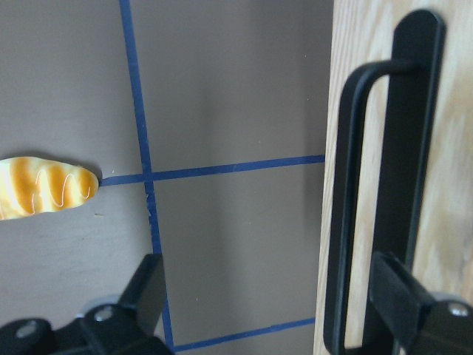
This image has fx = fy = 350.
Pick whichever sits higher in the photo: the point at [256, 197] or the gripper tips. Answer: The point at [256, 197].
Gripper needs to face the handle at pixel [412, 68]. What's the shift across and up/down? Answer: 7.2 cm to the right, 8.8 cm up.
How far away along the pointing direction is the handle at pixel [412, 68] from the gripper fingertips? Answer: 3.1 cm.
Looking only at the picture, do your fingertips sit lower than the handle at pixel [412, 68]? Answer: Yes.
